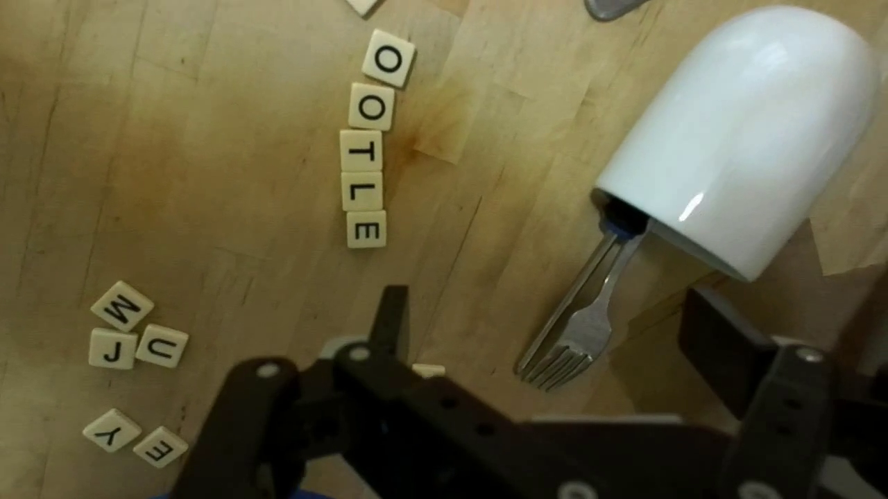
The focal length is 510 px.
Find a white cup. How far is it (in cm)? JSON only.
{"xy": [749, 132], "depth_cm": 19.8}
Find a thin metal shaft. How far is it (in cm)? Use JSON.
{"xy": [566, 302], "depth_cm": 28.8}
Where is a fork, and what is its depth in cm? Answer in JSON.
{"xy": [586, 328], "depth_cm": 28.7}
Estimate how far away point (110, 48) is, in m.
0.20
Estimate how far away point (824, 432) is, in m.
0.09
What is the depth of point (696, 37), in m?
0.25
